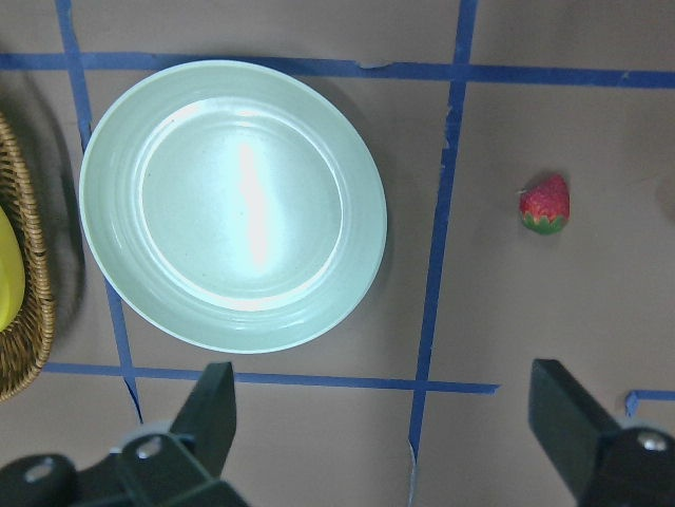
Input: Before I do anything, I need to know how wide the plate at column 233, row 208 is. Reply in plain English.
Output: Best guess: 194 mm.
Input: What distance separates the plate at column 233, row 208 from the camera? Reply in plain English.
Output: Roughly 333 mm from the viewpoint.
